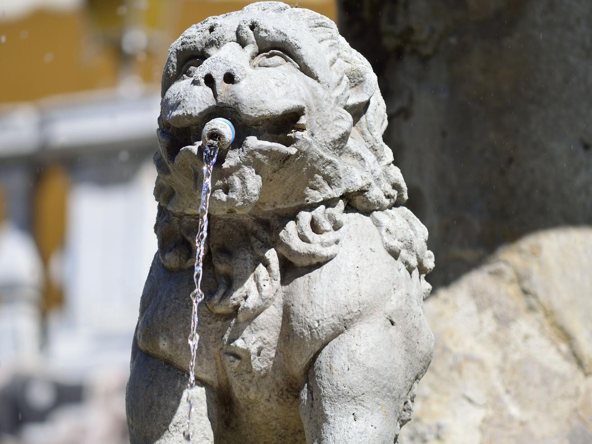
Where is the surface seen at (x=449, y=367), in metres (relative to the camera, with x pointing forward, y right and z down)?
(6.64, 0.42, 0.40)

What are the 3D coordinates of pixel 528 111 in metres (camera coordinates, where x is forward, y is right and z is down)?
(6.75, 0.65, -0.31)

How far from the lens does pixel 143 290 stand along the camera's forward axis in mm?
4932

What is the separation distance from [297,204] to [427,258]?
45cm

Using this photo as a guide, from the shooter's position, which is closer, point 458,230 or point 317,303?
point 317,303

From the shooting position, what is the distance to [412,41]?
6838mm

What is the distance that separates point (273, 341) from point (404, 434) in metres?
1.90

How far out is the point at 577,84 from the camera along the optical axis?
22.3 feet

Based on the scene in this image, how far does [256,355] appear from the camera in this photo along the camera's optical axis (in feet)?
15.1

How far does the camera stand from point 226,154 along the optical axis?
4.51 metres

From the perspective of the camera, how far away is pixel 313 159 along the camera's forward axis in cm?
462

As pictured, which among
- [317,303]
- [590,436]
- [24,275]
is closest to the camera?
[317,303]

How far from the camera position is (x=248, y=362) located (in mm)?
4644

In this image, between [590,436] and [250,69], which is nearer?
[250,69]

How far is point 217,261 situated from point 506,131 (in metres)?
2.18

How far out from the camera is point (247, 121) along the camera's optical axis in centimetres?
451

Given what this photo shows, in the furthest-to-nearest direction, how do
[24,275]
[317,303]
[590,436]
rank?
1. [24,275]
2. [590,436]
3. [317,303]

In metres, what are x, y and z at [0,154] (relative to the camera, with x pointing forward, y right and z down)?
(13.20, -1.61, -0.37)

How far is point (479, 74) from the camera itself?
6823 mm

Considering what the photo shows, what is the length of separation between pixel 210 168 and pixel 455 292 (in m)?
2.38

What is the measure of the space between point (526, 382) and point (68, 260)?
645cm

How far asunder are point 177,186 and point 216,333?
0.29 metres

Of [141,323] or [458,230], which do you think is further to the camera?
[458,230]
